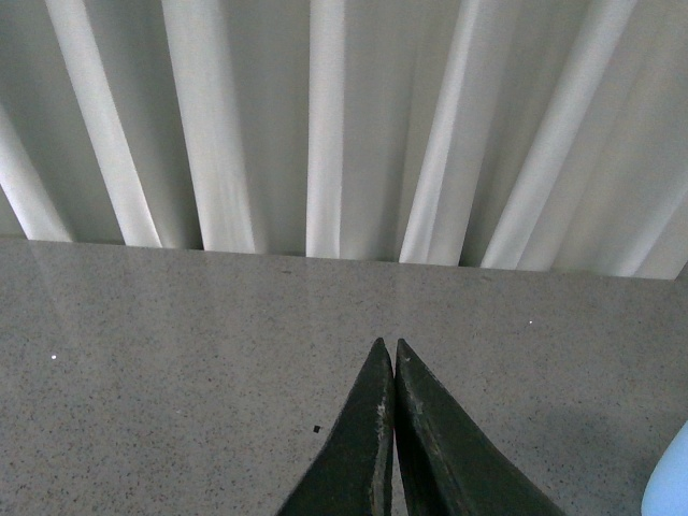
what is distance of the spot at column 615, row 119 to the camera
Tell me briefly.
The range from the camera to the spot at column 615, row 119 is 49.6 cm.
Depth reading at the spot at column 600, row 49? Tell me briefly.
From the lens, the spot at column 600, row 49 is about 42.6 cm away.
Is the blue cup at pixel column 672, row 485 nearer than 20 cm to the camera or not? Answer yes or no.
No
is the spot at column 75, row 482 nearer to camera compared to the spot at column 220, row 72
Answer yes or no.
Yes
